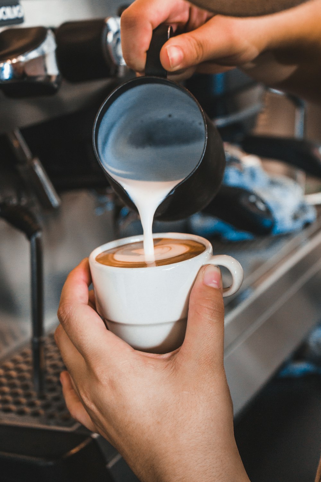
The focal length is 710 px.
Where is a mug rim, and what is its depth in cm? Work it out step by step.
Location: (141, 238)
Edge pixels: (88, 257), (211, 244)
Size in the image = √((211 − 88)² + (257 − 244)²) = 124 px
Real size ≈ 9.5 cm
Depth = focal length × real size / size in the image = 710 × 9.5 / 124 = 54.4 cm
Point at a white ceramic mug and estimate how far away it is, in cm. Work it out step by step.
Location: (152, 295)
Edge pixels: (99, 314), (239, 264)
Size in the image = √((239 − 99)² + (314 − 264)²) = 149 px
Real size ≈ 10.0 cm
Depth = focal length × real size / size in the image = 710 × 10.0 / 149 = 47.7 cm
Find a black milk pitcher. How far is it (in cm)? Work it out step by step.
Location: (160, 139)
Edge pixels: (134, 78), (193, 213)
Size in the image = √((193 − 134)² + (213 − 78)²) = 147 px
Real size ≈ 10.7 cm
Depth = focal length × real size / size in the image = 710 × 10.7 / 147 = 51.7 cm
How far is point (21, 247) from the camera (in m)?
0.725
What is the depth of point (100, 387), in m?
0.459
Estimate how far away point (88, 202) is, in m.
0.833
